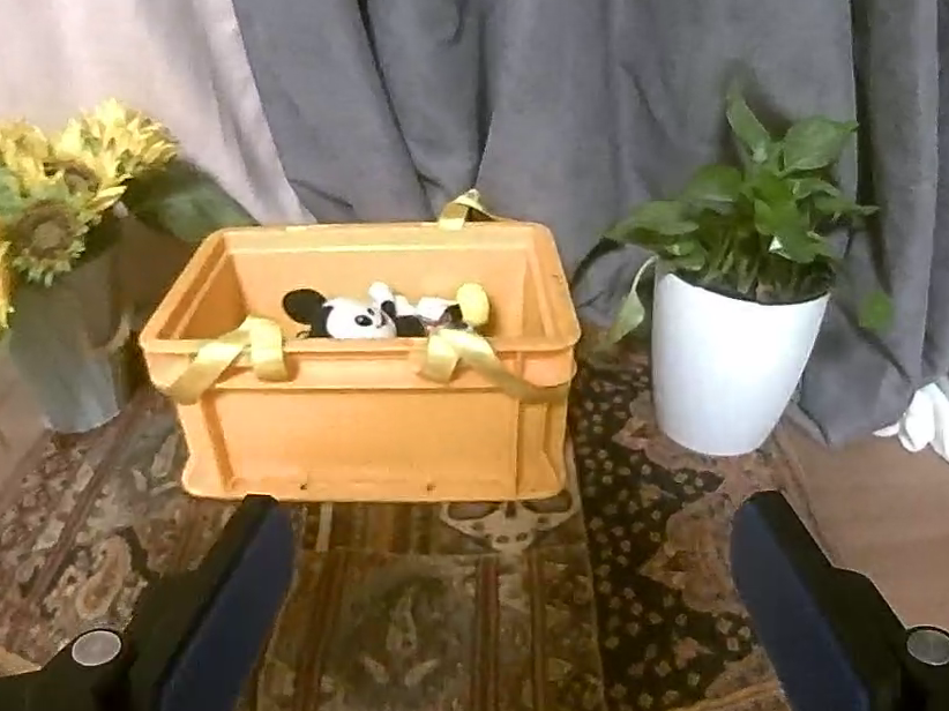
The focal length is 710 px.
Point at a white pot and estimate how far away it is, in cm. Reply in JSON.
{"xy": [733, 349], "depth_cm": 50.4}
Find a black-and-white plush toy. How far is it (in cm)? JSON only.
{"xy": [355, 316], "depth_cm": 49.0}
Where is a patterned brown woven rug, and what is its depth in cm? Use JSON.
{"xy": [456, 637], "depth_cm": 40.4}
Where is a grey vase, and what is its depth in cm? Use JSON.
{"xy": [73, 359], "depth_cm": 50.5}
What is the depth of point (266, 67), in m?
0.62
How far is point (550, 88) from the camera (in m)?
0.54
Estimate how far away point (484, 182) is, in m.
0.60
